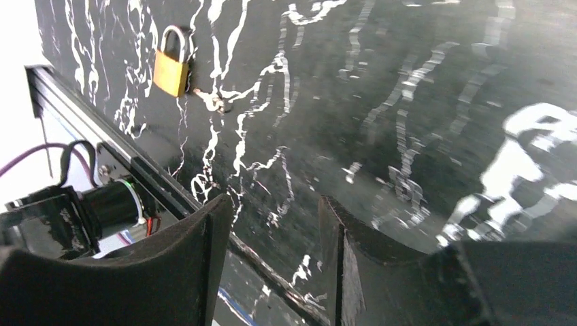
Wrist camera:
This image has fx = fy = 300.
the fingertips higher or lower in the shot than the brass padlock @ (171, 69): lower
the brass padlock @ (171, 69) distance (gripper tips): 18 cm
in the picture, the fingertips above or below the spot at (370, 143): below
